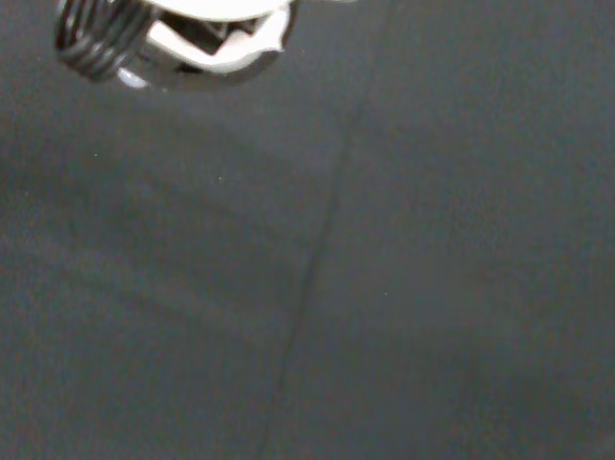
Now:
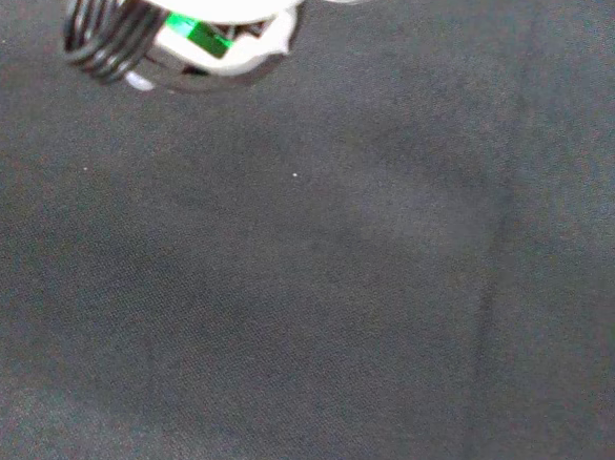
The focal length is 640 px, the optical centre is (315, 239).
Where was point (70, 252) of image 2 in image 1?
[86, 205]
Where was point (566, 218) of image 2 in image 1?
[358, 222]
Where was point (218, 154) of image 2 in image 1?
[175, 157]
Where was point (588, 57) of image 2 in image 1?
[384, 132]
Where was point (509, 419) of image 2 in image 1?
[315, 320]
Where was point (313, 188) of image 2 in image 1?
[229, 186]
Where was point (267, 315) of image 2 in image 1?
[199, 255]
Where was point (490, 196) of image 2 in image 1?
[322, 205]
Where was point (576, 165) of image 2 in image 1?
[368, 194]
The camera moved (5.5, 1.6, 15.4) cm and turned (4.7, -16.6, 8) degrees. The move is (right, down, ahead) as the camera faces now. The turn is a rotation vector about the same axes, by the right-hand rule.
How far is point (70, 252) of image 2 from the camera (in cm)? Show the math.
Same point in image 1: (86, 205)
Lens distortion: small
Without the rotation = (86, 205) rotated by (-4.7, 16.6, -8) degrees = (281, 276)
Shift in x = 281 - 70 = 211 px
Pixels from centre = 281 - 315 = -34 px
Depth = (focal length · move right - pixels from centre · move ahead) / shift = (640 · 5.5 - (-34) · 15.4) / 211 = (3520 - (-523.6)) / 211 = 4043.6 / 211 = 19.2 cm
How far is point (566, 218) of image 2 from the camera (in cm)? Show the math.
Same point in image 1: (358, 222)
Lens distortion: small
Without the rotation = (358, 222) rotated by (-4.7, 16.6, -8) degrees = (554, 256)
Shift in y = 256 - 218 = 38 px
Pixels from centre = 256 - 239 = 17 px
Depth = (focal length · move down - pixels from centre · move ahead) / shift = (640 · 1.6 - 17 · 15.4) / 38 = (1024 - 261.8) / 38 = 762.2 / 38 = 20.1 cm
